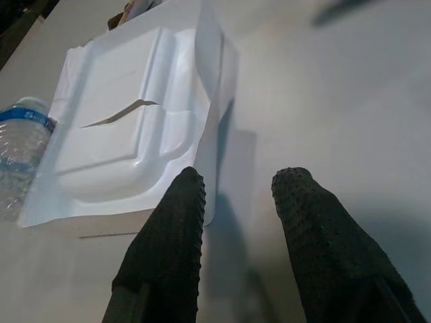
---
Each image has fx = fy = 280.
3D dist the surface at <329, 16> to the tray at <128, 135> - 123 millimetres
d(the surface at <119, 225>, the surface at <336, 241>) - 113 millimetres
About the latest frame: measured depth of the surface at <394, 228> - 91 millimetres
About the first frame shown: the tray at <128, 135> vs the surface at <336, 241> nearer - the surface at <336, 241>
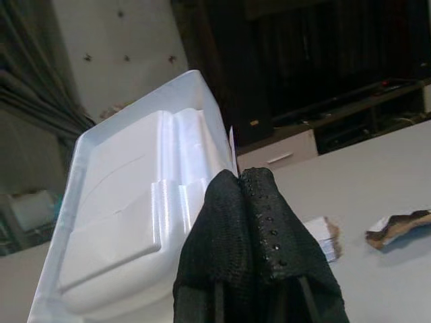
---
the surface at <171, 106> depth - 197 millimetres
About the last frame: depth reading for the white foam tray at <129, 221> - 127 millimetres
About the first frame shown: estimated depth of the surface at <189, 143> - 137 millimetres
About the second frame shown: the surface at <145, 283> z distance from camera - 109 millimetres
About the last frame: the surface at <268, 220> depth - 65 millimetres
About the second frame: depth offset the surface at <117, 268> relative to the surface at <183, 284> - 55 millimetres
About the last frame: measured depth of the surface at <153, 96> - 207 millimetres
